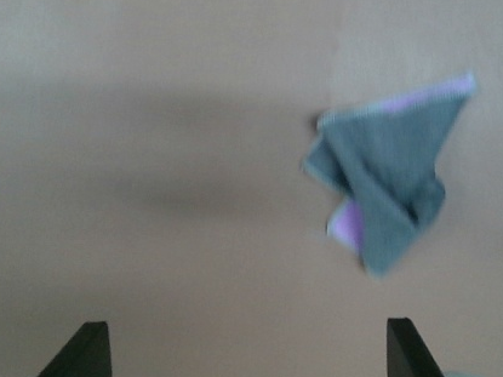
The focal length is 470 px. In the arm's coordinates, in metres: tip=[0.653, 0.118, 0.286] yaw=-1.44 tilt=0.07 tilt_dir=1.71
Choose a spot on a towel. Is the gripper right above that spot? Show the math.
Towel: at (386, 173)
Spot straight below the gripper: (287, 181)
Error right in the picture ≈ 0.088 m
Error up in the picture ≈ 0.011 m
Picture right, in the arm's axes = (cos(yaw), sin(yaw)) = (cos(-1.44), sin(-1.44)) = (0.130, -0.991)
Picture up, in the arm's axes = (-sin(yaw), cos(yaw)) = (0.991, 0.130)
Move = error right × picture right + error up × picture up = 0.088 × (0.130, -0.991) + 0.011 × (0.991, 0.130) = (0.022, -0.086) m
New position = tip + move = (0.653, 0.118) + (0.022, -0.086) = (0.675, 0.032) m
Length of the move = √(0.022² + (-0.086)²) = 0.089 m
Lined up (within 0.02 m)? 0.089 ≥ 0.02, so no
